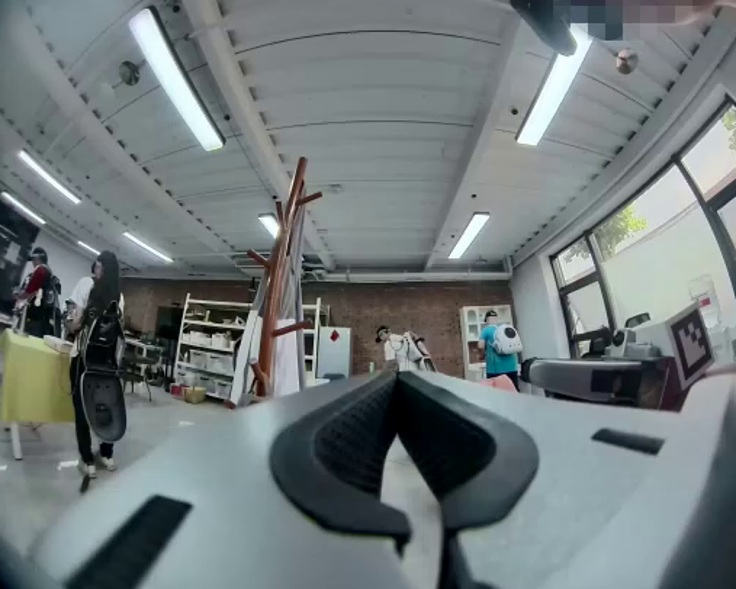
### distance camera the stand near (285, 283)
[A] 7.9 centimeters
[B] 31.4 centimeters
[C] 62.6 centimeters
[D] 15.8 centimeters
C

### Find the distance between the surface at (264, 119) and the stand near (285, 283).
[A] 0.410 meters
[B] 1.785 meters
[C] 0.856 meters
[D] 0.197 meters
B

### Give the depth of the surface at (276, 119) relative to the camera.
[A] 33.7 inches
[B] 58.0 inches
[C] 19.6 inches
B

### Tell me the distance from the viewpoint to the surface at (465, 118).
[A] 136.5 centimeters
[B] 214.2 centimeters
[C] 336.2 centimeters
A

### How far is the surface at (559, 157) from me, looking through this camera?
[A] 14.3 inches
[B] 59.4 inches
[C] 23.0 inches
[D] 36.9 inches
B

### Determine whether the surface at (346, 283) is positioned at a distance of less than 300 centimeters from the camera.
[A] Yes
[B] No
B

